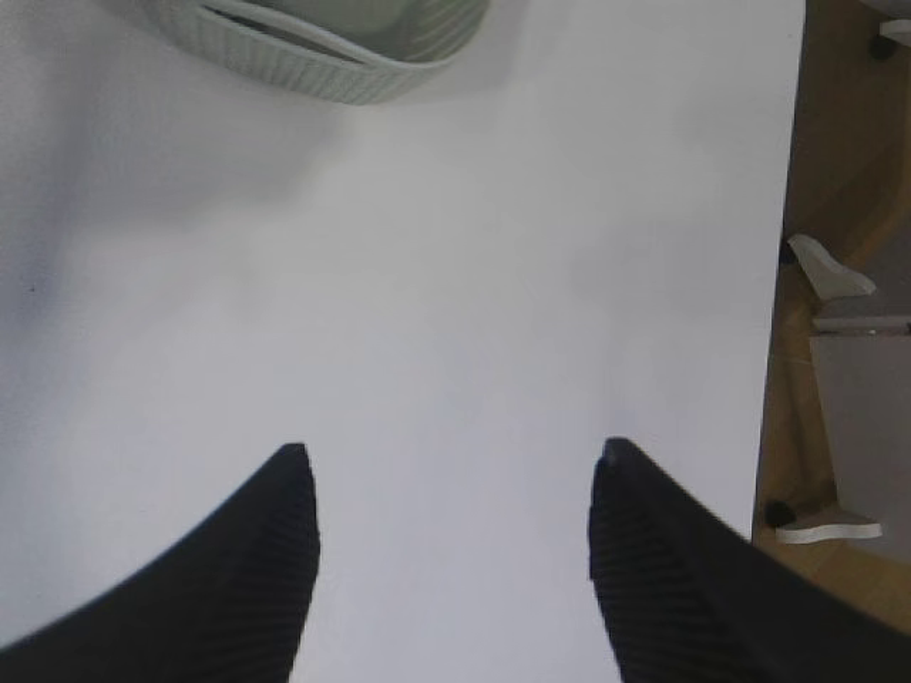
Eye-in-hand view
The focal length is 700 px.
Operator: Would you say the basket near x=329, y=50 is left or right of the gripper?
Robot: left
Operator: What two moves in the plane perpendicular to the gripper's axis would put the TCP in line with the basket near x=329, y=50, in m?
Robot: 0.045 to the left; 0.053 up
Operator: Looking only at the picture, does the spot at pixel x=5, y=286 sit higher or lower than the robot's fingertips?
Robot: higher
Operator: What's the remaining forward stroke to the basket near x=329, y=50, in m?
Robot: 0.200
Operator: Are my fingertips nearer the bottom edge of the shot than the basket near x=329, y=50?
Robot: yes
